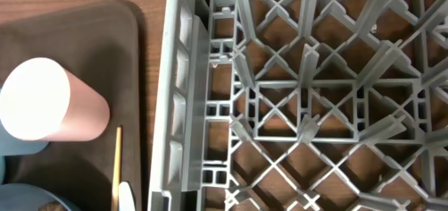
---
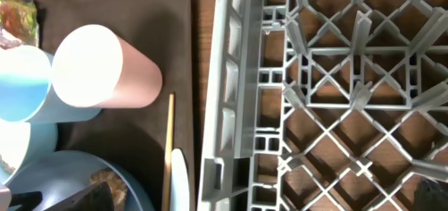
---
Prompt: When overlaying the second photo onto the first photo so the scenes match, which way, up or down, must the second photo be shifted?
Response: Down.

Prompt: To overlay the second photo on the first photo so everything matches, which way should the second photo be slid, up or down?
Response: Down.

